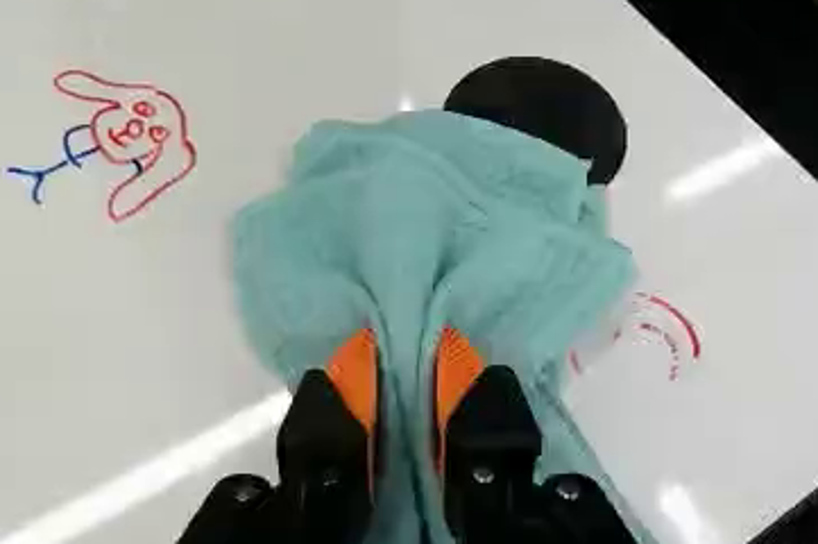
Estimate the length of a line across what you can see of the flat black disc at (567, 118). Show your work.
True span ≈ 8.6 cm
Opposite edges: (473, 70), (626, 149)
Span in the image = √((626 − 473)² + (149 − 70)²) = 172 px
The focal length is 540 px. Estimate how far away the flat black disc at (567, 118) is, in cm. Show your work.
Depth = focal length × true span / span in the image = 540 × 8.6 / 172 = 27.0 cm
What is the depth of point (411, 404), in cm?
16.4
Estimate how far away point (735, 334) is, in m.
0.22
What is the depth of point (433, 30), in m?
0.29
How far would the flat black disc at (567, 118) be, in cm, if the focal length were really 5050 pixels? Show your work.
Depth = focal length × true span / span in the image = 5050 × 8.6 / 172 = 252.5 cm
